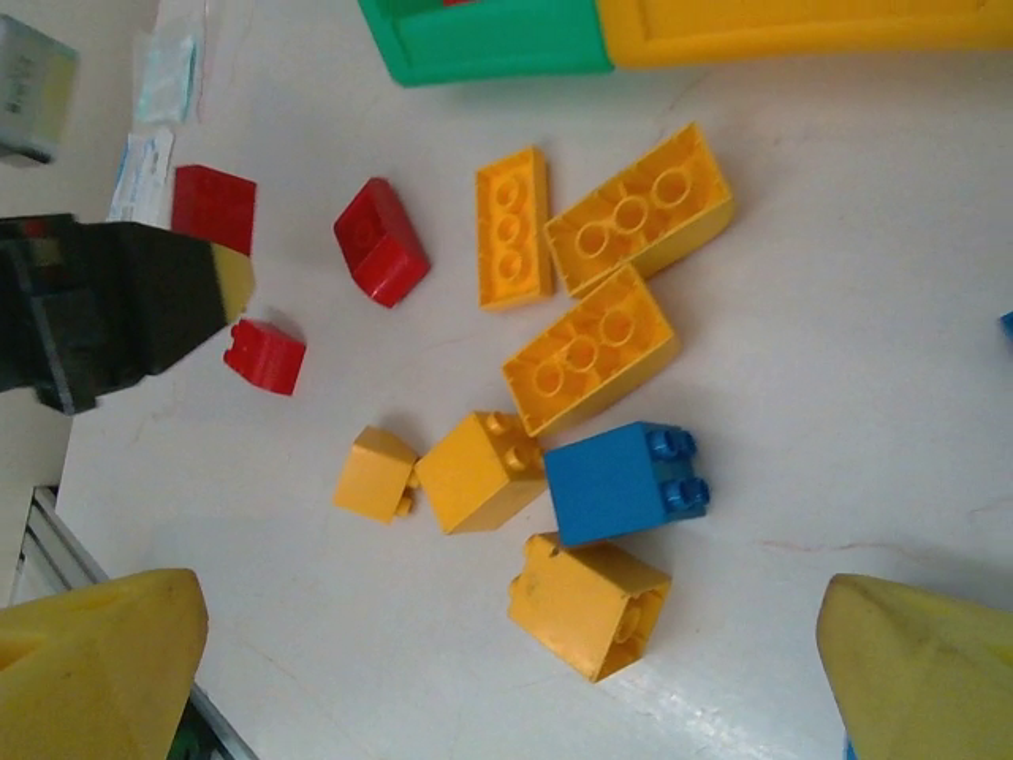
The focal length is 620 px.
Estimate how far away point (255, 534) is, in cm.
37.2
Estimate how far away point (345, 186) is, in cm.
35.5
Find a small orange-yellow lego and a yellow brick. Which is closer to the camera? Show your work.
Small orange-yellow lego: pixel (377, 482), depth ≈ 27.8 cm
Yellow brick: pixel (589, 602), depth ≈ 19.4 cm
Depths: 19.4 < 27.8
Closer to the camera: yellow brick
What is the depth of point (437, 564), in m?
0.278
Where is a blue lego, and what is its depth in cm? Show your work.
Location: (621, 482)
Opposite edges: (553, 496), (690, 464)
Size in pixels = sqrt((690 - 553)^2 + (496 - 464)^2) = 141 px
Real size ≈ 4.6 cm
Depth = focal length * real size / size in pixels = 620 * 4.6 / 141 = 20.2 cm
